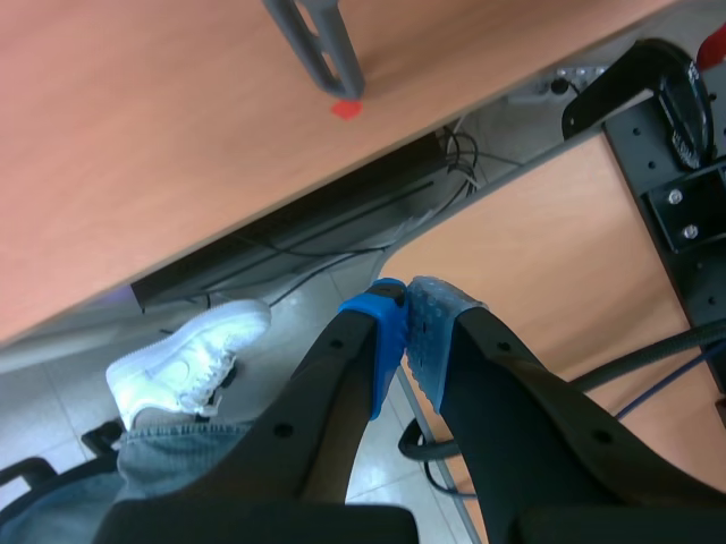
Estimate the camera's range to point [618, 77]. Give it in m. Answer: Roughly 0.390 m
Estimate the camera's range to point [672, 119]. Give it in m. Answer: Roughly 0.346 m
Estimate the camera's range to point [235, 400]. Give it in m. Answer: Roughly 1.258 m
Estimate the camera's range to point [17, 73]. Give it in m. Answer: Roughly 0.459 m
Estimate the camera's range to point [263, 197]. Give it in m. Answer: Roughly 0.431 m
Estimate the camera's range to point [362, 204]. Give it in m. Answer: Roughly 0.589 m
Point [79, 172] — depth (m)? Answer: Roughly 0.456 m
